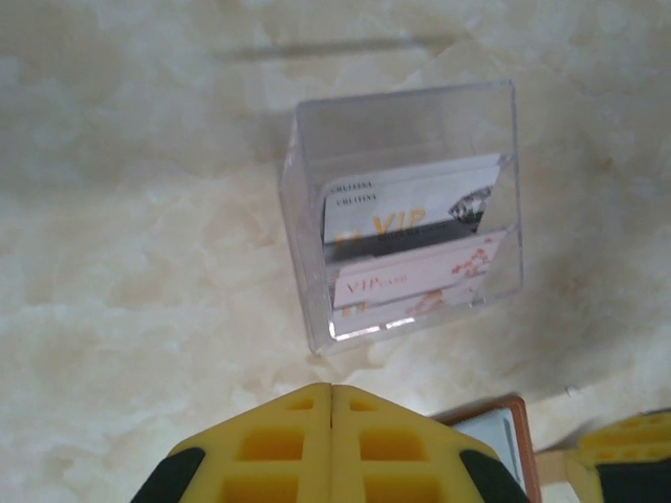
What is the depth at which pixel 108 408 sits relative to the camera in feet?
0.66

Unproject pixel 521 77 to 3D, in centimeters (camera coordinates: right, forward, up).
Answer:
(12.3, 26.0, 11.3)

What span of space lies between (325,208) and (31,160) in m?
0.14

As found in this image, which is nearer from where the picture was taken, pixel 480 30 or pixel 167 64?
pixel 167 64

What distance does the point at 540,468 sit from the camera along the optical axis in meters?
0.26

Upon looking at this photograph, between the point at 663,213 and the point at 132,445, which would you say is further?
the point at 663,213

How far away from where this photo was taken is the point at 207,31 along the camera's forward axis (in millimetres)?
212

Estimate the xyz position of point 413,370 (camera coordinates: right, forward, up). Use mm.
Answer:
(50, 241, -67)

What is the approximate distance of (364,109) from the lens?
0.765 ft

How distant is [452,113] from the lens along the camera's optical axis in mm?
247

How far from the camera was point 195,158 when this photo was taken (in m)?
0.21

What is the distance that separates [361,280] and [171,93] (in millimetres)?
134

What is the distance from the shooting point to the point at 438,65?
0.804ft

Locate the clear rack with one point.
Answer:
(299, 178)

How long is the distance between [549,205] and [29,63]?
29.9cm

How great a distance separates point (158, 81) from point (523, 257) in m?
0.23

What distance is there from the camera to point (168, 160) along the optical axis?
20.7 centimetres
